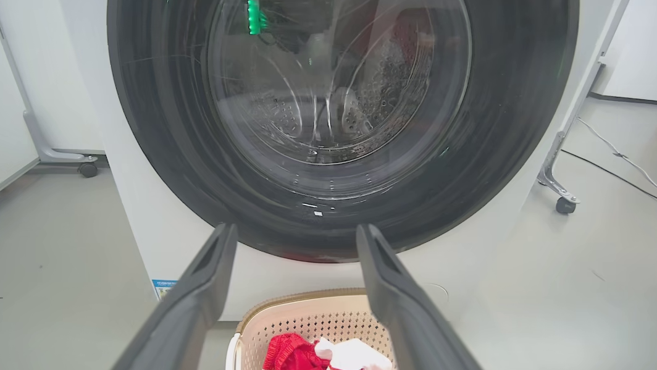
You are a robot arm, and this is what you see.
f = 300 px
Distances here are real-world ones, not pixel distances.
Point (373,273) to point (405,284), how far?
approx. 1cm
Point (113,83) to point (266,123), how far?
approx. 18cm
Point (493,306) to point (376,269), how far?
approx. 71cm
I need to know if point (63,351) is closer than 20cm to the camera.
no
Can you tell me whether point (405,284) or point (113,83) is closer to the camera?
point (405,284)
